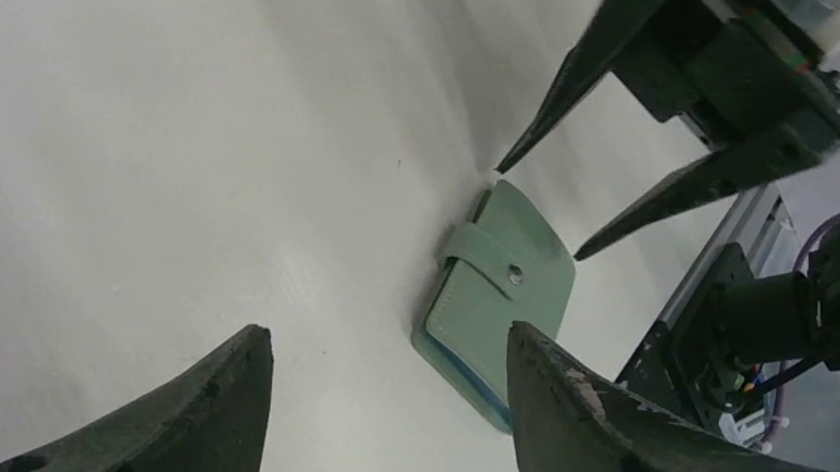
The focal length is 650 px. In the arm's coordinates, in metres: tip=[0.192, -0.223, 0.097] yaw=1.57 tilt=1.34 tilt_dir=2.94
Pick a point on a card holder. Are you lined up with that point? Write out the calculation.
Card holder: at (501, 292)
Going straight down, the gripper lands at: (216, 389)
Error right in the picture ≈ 0.129 m
Error up in the picture ≈ 0.058 m
Picture right, in the arm's axes = (cos(yaw), sin(yaw)) = (cos(1.57), sin(1.57)) = (0.001, 1.000)
Picture up, in the arm's axes = (-sin(yaw), cos(yaw)) = (-1.000, 0.001)
Move = error right × picture right + error up × picture up = 0.129 × (0.001, 1.000) + 0.058 × (-1.000, 0.001) = (-0.058, 0.129) m
New position = tip + move = (0.192, -0.223) + (-0.058, 0.129) = (0.134, -0.094) m
Length of the move = √((-0.058)² + 0.129²) = 0.141 m
Lined up (within 0.02 m)? 0.141 ≥ 0.02, so no
